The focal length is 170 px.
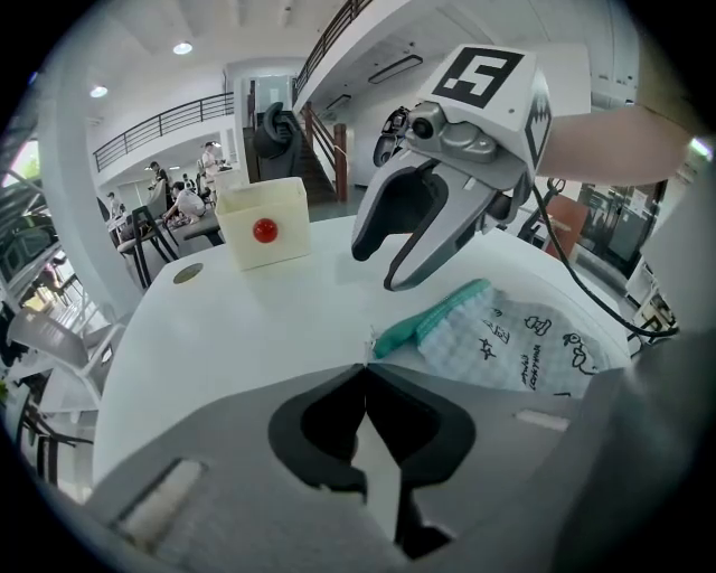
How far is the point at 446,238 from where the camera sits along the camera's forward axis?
0.312 feet

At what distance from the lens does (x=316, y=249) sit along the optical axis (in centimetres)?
26.0

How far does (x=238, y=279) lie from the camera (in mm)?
194

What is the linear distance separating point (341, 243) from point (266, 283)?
13.7 cm

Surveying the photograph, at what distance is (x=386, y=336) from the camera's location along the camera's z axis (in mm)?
120

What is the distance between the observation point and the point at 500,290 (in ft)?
0.58

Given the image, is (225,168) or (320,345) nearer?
(320,345)

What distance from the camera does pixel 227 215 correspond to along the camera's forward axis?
0.16 metres

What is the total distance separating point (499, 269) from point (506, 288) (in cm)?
5.2

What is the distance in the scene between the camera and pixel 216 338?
12.2 centimetres

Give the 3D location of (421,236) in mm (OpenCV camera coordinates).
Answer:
(41, -30, 107)

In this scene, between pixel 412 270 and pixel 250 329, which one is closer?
pixel 412 270

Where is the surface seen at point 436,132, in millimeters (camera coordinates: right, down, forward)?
(53, -102, 87)

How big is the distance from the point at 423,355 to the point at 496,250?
30.0 centimetres

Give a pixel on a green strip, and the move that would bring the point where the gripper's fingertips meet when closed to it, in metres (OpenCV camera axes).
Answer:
(431, 318), offset (0.049, -0.023, 0.018)

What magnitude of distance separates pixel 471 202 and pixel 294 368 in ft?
0.53

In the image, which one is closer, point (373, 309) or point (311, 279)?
point (373, 309)

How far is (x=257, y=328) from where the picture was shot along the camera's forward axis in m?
0.14
